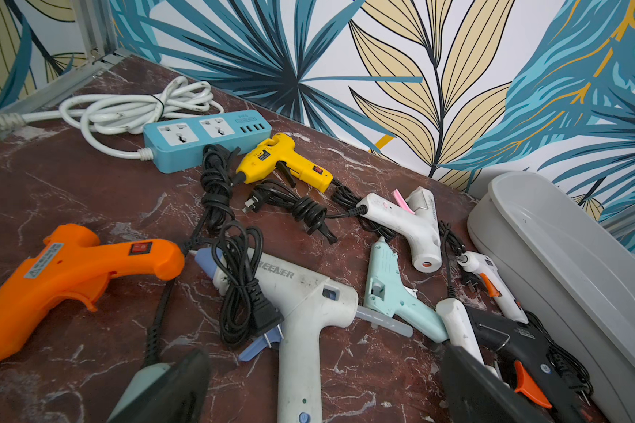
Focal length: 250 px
Q1. Left or right: which way does the orange gun at (74,268) travel to reach the big off-white glue gun at (315,302) in this shot?
A1. Right

Q2. Going by the photo, to move the white glue gun at (473,262) to where the big off-white glue gun at (315,302) is, would you go right or left?
A2. Left

Q3. Toward the white glue gun at (473,262): does the big off-white glue gun at (315,302) go closer to the camera or farther from the camera?
A3. Farther

